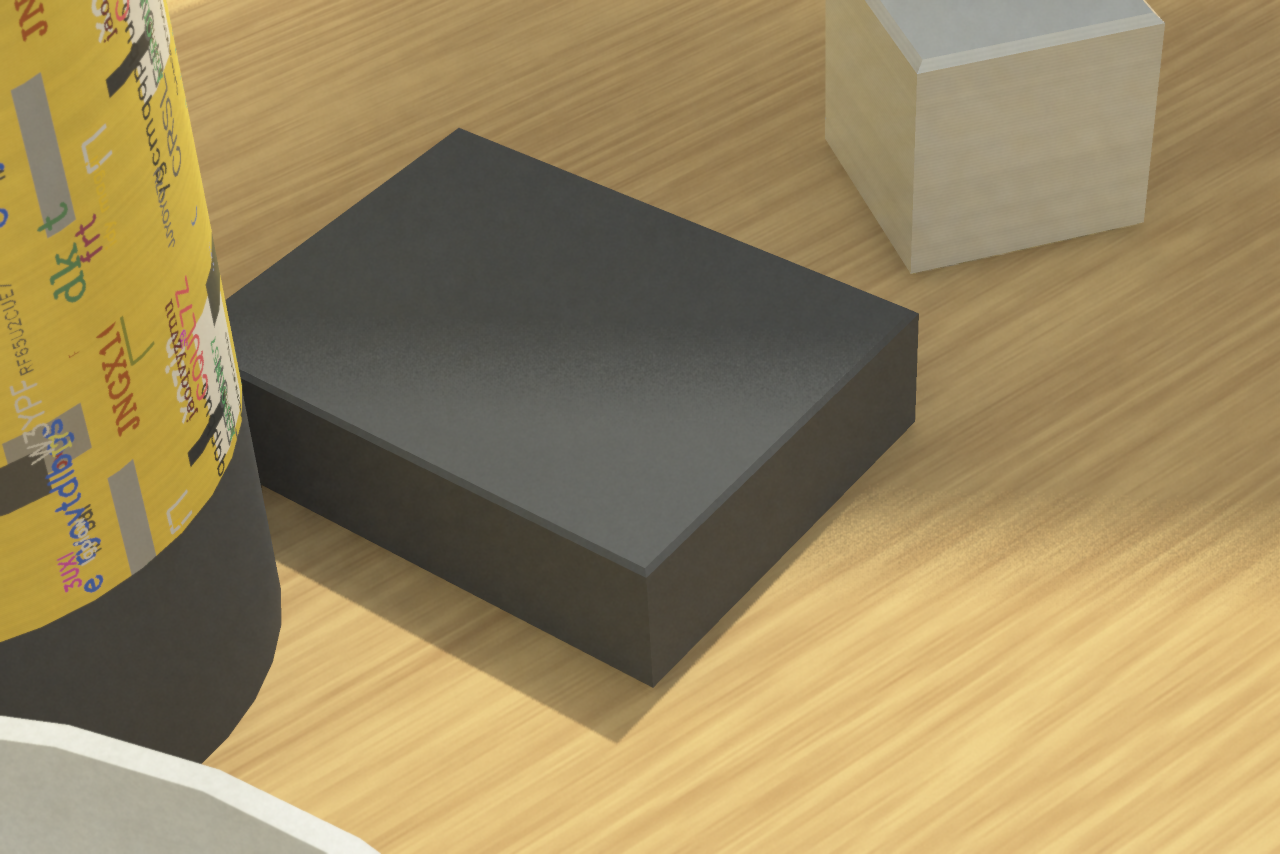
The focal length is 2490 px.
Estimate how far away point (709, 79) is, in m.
0.476
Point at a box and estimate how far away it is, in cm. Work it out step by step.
Position in the image: (565, 395)
Endpoints: (297, 247), (819, 518)
Size in pixels = √((819 - 297)² + (518 - 247)²) = 588 px
Physical size ≈ 9.5 cm
Depth = focal length · physical size / size in pixels = 2490 · 9.5 / 588 = 40.2 cm
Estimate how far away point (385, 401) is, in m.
0.371
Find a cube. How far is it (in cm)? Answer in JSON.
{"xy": [993, 119], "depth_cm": 40.9}
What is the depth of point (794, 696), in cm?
35.5
